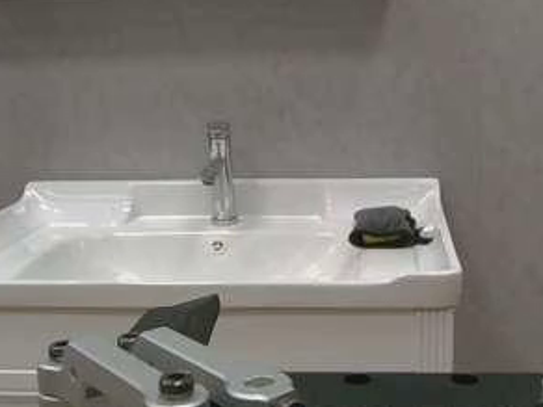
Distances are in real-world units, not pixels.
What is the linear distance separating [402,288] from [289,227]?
43.1cm

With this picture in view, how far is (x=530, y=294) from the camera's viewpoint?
54.66 inches

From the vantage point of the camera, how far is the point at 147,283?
3.255 ft

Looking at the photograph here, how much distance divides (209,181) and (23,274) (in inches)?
12.65

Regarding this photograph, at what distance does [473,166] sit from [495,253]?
17.9 cm

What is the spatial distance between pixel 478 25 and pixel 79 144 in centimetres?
79.6

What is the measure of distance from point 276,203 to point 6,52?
1.939 ft

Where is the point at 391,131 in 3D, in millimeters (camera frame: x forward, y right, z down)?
(1354, 227, -137)

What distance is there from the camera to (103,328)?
3.385ft

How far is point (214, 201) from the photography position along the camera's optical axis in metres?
1.36

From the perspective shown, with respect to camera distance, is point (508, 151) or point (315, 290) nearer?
point (315, 290)

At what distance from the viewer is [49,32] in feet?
4.63

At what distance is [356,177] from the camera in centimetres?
138.6

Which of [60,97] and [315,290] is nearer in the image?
[315,290]

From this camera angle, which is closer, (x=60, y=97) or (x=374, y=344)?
(x=374, y=344)

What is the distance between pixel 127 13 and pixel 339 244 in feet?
1.93

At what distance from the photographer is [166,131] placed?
4.668 ft

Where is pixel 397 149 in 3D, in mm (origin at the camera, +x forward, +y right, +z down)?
(1362, 238, -103)

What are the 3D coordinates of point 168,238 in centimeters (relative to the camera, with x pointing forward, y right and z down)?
(134.3, -18.1, 6.1)

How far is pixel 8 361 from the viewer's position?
1.06m

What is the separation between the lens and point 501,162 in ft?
4.38
